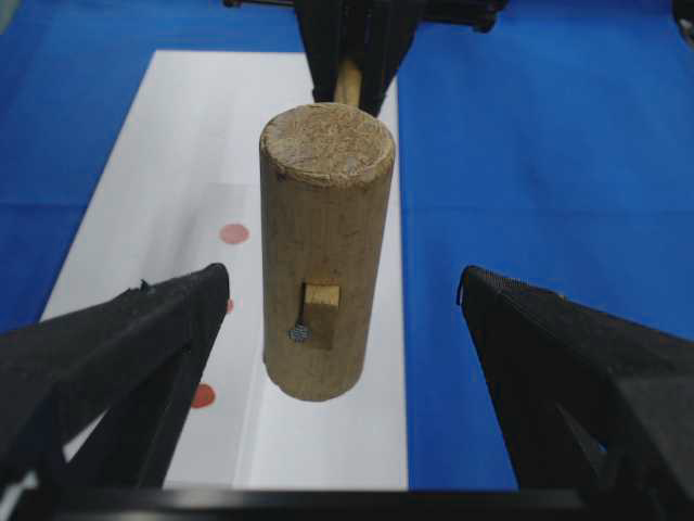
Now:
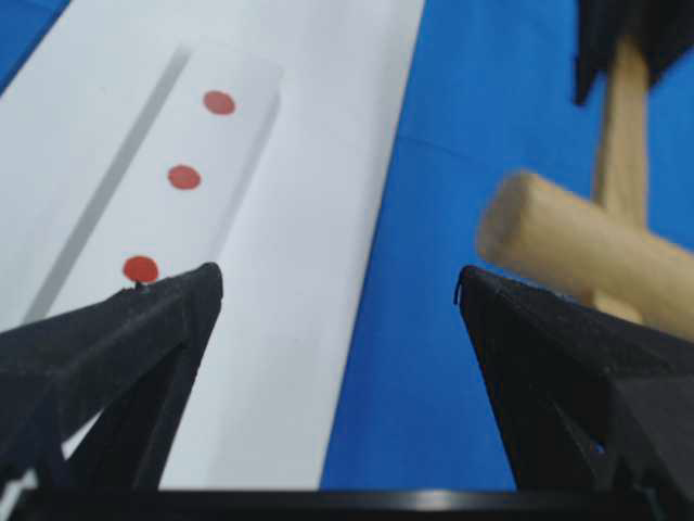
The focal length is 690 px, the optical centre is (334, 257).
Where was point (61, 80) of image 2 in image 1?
[99, 257]
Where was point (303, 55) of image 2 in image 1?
hidden
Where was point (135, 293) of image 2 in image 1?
on the gripper
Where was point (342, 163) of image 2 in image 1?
hidden
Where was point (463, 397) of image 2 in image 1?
hidden
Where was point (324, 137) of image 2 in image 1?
hidden
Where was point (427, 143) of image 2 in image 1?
[433, 208]
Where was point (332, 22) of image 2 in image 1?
hidden
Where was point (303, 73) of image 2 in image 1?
hidden
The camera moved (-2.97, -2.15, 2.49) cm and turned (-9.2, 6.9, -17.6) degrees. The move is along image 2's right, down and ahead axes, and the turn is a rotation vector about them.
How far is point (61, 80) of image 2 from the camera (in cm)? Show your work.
Match in image 1: (99, 257)
Lens distortion: small
Without the rotation = (99, 257) rotated by (9.2, -6.9, 17.6) degrees = (26, 54)
Disparity in x = 26 - 61 = -35 px
Pixels from centre = 26 - 334 = -308 px
Depth = (focal length * move right - pixels from centre * move ahead) / disparity = (690 * (-2.97) - (-308) * 2.49) / (-35) = (-2049.3 - (-766.92)) / (-35) = -1282.38 / (-35) = 36.6 cm
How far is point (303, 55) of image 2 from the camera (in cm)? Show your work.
Match in image 1: hidden, so can't triangulate
Depth by eye ~ 44.5 cm
